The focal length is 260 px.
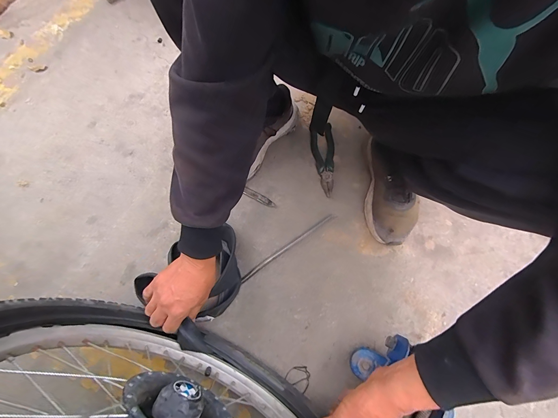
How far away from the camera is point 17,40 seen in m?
0.81

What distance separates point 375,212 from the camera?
0.58 m

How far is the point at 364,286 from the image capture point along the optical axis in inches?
22.51

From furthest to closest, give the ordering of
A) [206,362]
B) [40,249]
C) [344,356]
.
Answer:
[40,249], [344,356], [206,362]

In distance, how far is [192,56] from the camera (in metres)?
0.27

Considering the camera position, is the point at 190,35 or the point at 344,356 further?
the point at 344,356

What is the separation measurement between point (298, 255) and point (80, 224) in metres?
0.51

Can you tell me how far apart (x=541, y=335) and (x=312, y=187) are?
0.47 meters

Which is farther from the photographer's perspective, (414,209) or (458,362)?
(414,209)

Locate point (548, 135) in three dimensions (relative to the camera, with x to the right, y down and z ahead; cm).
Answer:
(25.5, -7.0, 24.8)

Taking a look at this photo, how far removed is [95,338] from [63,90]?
71.7cm

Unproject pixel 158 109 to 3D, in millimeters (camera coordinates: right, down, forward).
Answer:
(-330, -272, 716)

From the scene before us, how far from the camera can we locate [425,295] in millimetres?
563

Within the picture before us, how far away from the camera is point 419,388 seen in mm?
286

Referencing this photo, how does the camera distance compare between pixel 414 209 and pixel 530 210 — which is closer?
pixel 530 210

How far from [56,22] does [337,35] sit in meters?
1.03

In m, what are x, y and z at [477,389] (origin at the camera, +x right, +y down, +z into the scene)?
(0.199, 0.181, 0.262)

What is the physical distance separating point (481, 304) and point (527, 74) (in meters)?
0.22

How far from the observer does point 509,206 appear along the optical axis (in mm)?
271

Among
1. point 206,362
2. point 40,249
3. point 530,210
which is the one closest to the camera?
point 530,210

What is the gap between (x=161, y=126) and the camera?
2.300 feet

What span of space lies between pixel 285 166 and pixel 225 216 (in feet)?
1.03

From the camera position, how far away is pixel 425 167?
1.267 feet
